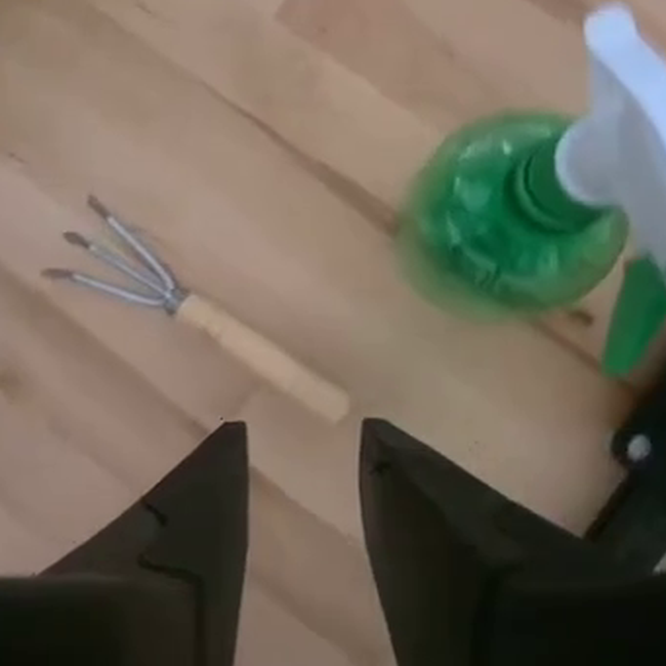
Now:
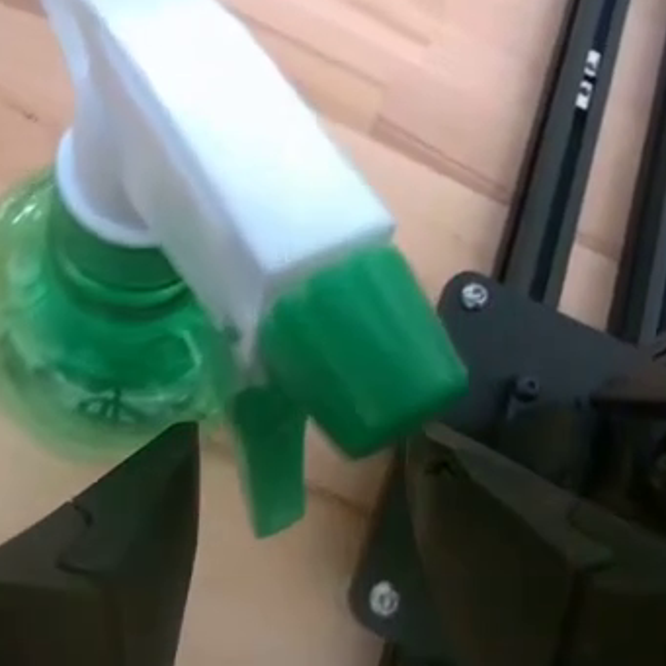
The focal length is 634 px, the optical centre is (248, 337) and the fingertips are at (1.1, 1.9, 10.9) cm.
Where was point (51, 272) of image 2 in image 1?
[500, 194]
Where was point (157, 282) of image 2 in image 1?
[573, 220]
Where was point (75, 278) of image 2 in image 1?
[524, 203]
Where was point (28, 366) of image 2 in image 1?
[451, 242]
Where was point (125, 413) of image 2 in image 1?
[498, 285]
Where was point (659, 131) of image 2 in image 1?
out of view
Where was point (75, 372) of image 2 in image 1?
[479, 253]
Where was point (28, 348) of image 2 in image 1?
[456, 232]
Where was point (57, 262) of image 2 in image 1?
[513, 191]
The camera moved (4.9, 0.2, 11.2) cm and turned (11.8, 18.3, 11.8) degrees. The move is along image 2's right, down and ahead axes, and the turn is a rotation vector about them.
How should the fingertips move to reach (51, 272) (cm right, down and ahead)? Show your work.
Same point in image 1: (500, 194)
Lens distortion: small
Corrected for the turn = (500, 194) rotated by (-11.8, -18.3, -11.8) degrees = (264, 308)
Shift in x = 264 - 51 = 213 px
Pixels from centre = 264 - 248 = 16 px
Depth = (focal length * move right - pixels from centre * move ahead) / shift = (634 * 4.9 - 16 * 11.2) / 213 = (3106.6 - 179.2) / 213 = 2927.4 / 213 = 13.7 cm
Right of the camera = (x - centre x) * depth / focal length = (51 - 248) * 13.7 / 634 = -4.3 cm
Down from the camera = (y - centre y) * depth / focal length = (272 - 337) * 13.7 / 634 = -1.4 cm
Offset = (right, down, depth) - fingertips = (-4.3, -1.4, 13.7) - (1.1, 1.9, 10.9) = (-5.4, -3.3, 2.8) cm
Between the fingers? no
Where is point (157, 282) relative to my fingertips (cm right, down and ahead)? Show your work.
Same point in image 1: (573, 220)
Lens distortion: small
Corrected for the turn = (573, 220) rotated by (-11.8, -18.3, -11.8) degrees = (329, 320)
Shift in x = 329 - 157 = 172 px
Pixels from centre = 329 - 248 = 81 px
Depth = (focal length * move right - pixels from centre * move ahead) / shift = (634 * 4.9 - 81 * 11.2) / 172 = (3106.6 - 907.2) / 172 = 2199.4 / 172 = 12.8 cm
Right of the camera = (x - centre x) * depth / focal length = (157 - 248) * 12.8 / 634 = -1.8 cm
Down from the camera = (y - centre y) * depth / focal length = (282 - 337) * 12.8 / 634 = -1.1 cm
Offset = (right, down, depth) - fingertips = (-1.8, -1.1, 12.8) - (1.1, 1.9, 10.9) = (-2.9, -3.0, 1.9) cm
Between the fingers? no
